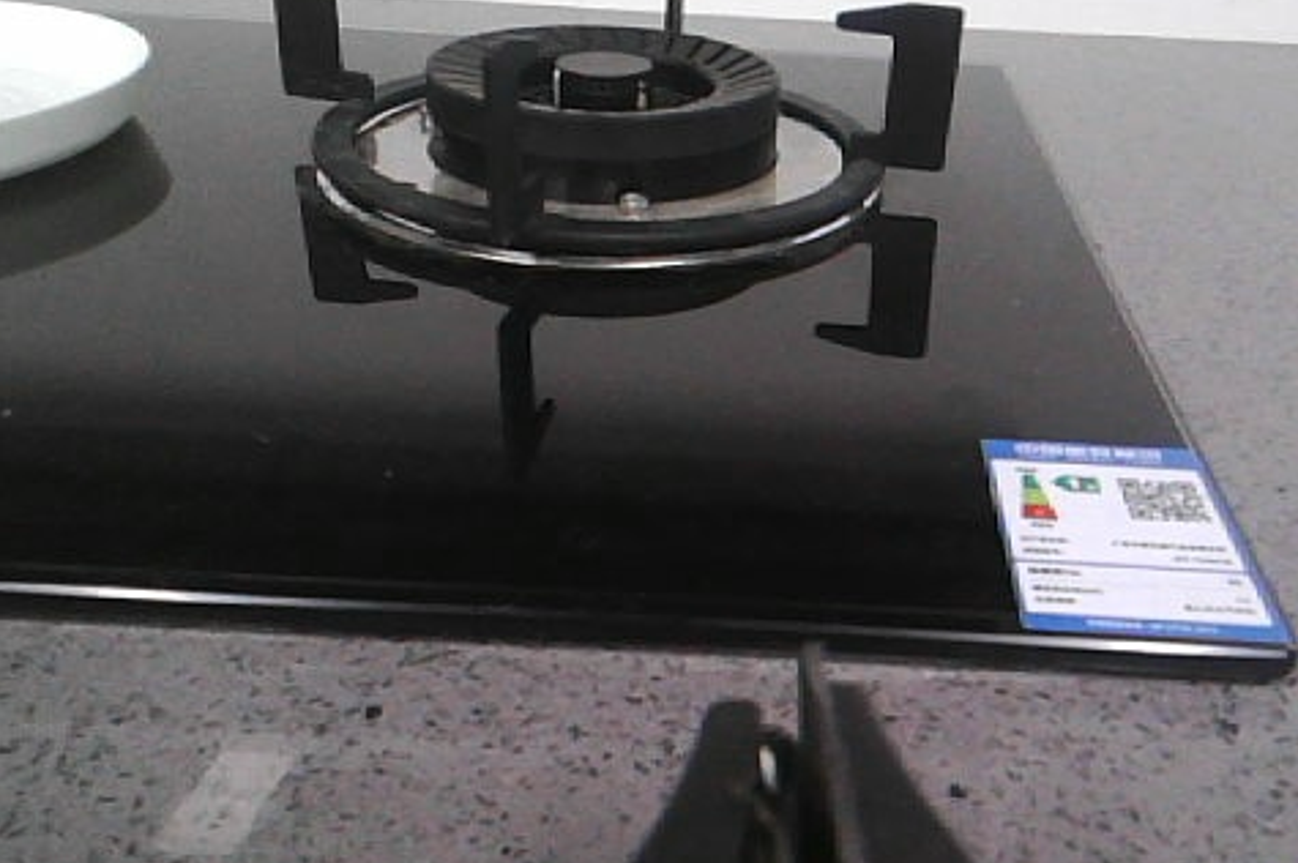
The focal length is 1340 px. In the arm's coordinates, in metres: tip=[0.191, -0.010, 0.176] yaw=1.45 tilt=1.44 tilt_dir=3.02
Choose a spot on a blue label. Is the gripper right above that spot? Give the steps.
Blue label: pixel (1129, 539)
Going straight down, the gripper lands: below the picture
Offset right in the picture ≈ 0.065 m
Offset up in the picture ≈ 0.129 m
Picture right, in the arm's axes = (cos(yaw), sin(yaw)) = (cos(1.45), sin(1.45)) = (0.121, 0.993)
Picture up, in the arm's axes = (-sin(yaw), cos(yaw)) = (-0.993, 0.121)
Move = offset right × picture right + offset up × picture up = 0.065 × (0.121, 0.993) + 0.129 × (-0.993, 0.121) = (-0.120, 0.080) m
Target = tip + move = (0.191, -0.010) + (-0.120, 0.080) = (0.071, 0.070) m
Distance to move = √((-0.120)² + 0.080²) = 0.144 m
Lined up (within 0.02 m)? 0.144 ≥ 0.02, so no
